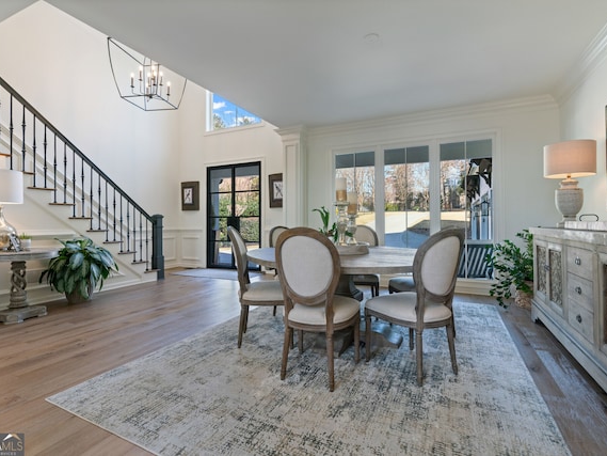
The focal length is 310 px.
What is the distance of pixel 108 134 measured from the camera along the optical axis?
5628 millimetres

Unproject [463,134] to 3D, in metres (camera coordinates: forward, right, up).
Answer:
(4.31, 2.19, 1.29)

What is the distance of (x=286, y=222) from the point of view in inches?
207

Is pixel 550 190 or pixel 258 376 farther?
pixel 550 190

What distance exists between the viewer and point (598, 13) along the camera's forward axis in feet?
7.65

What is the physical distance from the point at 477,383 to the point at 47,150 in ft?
19.7

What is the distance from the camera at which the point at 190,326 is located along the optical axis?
9.56 feet

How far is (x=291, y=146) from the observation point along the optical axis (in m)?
5.24

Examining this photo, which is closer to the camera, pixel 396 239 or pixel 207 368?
pixel 207 368

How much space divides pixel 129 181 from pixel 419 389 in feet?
20.2

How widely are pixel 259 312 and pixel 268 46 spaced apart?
262 cm

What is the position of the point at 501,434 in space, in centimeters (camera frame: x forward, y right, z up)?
(142, 90, -93)

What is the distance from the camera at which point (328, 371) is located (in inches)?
76.8

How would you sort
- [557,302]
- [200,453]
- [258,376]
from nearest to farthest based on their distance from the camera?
1. [200,453]
2. [258,376]
3. [557,302]

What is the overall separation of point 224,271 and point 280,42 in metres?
4.54

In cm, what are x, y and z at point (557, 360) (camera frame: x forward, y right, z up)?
(221, 177, -93)

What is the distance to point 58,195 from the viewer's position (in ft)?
14.8

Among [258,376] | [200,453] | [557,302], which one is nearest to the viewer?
[200,453]

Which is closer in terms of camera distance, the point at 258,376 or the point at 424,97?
the point at 258,376

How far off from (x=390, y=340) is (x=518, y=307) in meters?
2.10

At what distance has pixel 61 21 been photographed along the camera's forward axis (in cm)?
492

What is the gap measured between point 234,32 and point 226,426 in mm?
2732

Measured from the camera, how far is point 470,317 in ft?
10.4
